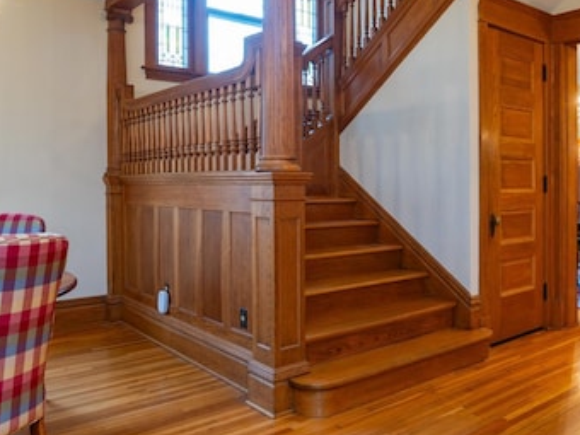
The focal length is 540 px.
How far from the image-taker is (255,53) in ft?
10.3

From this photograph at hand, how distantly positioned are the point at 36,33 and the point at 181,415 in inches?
133

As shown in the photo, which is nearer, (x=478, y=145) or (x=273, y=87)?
(x=273, y=87)

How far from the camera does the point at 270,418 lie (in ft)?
9.76

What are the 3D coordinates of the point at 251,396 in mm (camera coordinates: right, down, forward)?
(-210, 1001, 3155)

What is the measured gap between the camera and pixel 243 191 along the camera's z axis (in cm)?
324

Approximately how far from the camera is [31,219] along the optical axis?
3483 mm

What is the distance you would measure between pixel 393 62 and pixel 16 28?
10.1 ft

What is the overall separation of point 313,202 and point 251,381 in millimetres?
1678

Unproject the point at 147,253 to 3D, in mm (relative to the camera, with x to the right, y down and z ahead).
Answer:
(-1154, 282, 4523)

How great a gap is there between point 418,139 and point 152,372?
2521 millimetres

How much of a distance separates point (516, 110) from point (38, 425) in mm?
3721

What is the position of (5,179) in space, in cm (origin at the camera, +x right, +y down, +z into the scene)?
(-230, -32, 451)

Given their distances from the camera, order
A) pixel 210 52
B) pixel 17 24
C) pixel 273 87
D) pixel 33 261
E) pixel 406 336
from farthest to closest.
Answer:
pixel 210 52, pixel 17 24, pixel 406 336, pixel 273 87, pixel 33 261

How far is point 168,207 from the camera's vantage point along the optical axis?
413 centimetres

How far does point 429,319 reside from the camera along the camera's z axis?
3.78m

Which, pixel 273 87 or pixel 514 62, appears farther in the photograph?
pixel 514 62

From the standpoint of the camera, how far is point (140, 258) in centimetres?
466

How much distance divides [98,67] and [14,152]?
102 cm

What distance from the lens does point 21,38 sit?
14.7ft

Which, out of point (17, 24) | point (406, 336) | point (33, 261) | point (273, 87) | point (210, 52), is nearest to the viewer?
point (33, 261)

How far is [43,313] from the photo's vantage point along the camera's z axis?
2.09m
